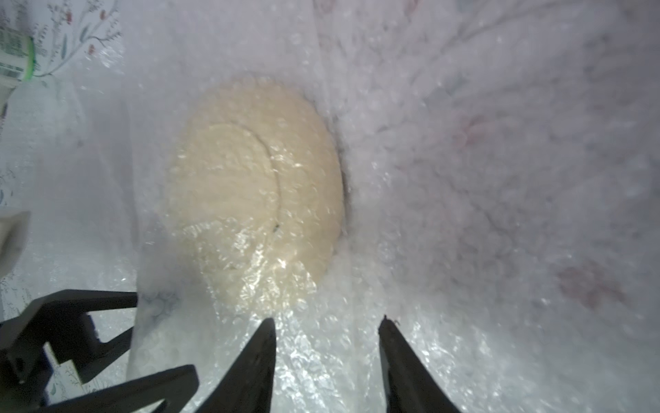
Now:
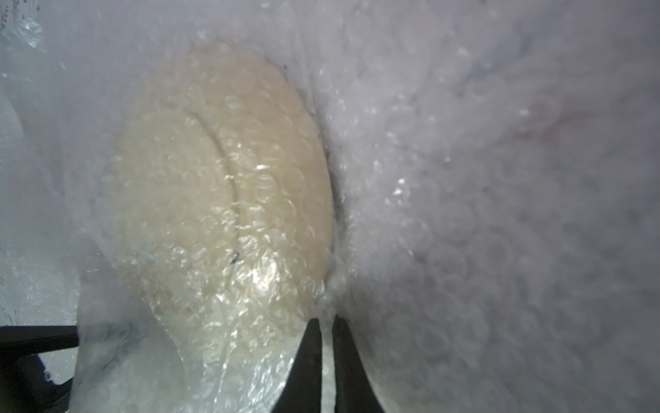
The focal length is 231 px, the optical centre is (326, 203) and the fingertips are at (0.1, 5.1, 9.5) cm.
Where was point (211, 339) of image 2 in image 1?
[246, 290]
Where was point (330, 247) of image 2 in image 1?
[339, 222]
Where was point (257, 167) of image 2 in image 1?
[295, 165]
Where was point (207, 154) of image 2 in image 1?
[258, 155]
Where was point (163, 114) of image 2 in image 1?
[225, 126]
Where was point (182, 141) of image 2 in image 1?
[239, 146]
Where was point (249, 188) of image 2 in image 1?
[288, 178]
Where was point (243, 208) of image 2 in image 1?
[283, 191]
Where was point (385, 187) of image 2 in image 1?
[377, 178]
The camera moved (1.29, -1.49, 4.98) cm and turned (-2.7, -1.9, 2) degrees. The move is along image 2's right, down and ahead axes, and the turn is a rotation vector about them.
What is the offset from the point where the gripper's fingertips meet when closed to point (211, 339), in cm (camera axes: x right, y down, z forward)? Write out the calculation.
Same point in image 1: (246, 290)
Lens distortion: small
Corrected for the turn = (246, 290) rotated by (2.7, 1.9, -2) degrees = (259, 279)
Parallax in y = 279 - 339 = -60 px
Pixels from centre = 279 - 203 = 76 px
Depth = (focal length × move down - pixels from centre × move ahead) / parallax = (231 × (-1.49) - 76 × 4.98) / (-60) = (-344.19 - 378.48) / (-60) = -722.67 / (-60) = 12.0 cm
Right of the camera ≈ -6.0 cm
Down from the camera ≈ 6.6 cm
From the fingertips = (right, down, depth) - fingertips = (-6.0, 6.6, 12.0) - (0.1, 5.1, 9.5) = (-6.1, 1.5, 2.5) cm
Between the fingers? no
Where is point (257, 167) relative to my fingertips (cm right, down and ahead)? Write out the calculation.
Same point in image 1: (295, 165)
Lens distortion: small
Corrected for the turn = (295, 165) rotated by (2.7, 1.9, -2) degrees = (301, 155)
Parallax in x = 301 - 257 = 44 px
Pixels from centre = 301 - 326 = -25 px
Depth = (focal length × move right - pixels from centre × move ahead) / parallax = (231 × 1.29 - (-25) × 4.98) / 44 = (297.99 - (-124.5)) / 44 = 422.49 / 44 = 9.6 cm
Right of the camera = (x - centre x) × depth / focal length = (257 - 326) × 9.6 / 231 = -2.9 cm
Down from the camera = (y - centre y) × depth / focal length = (167 - 203) × 9.6 / 231 = -1.5 cm
From the fingertips = (right, down, depth) - fingertips = (-2.9, -1.5, 9.6) - (0.1, 5.1, 9.5) = (-3.0, -6.6, 0.1) cm
Between the fingers? no
